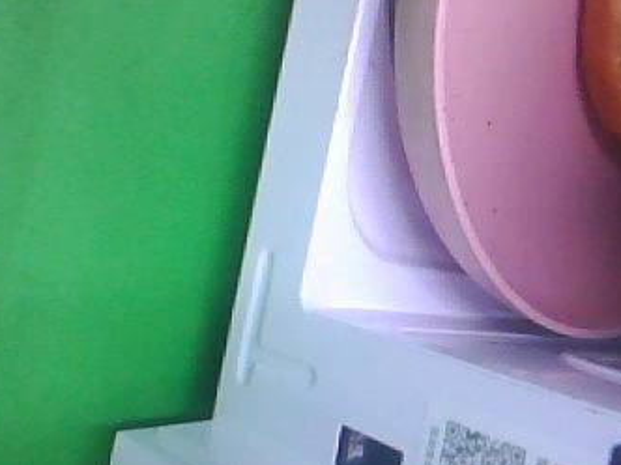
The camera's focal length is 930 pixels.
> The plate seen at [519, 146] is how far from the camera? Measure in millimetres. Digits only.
304
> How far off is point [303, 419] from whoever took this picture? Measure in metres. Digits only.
0.250
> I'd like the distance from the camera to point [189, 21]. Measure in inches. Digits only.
10.5
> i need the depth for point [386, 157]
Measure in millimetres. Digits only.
273
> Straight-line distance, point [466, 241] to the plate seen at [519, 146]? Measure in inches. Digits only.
2.5
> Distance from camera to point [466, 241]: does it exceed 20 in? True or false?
false
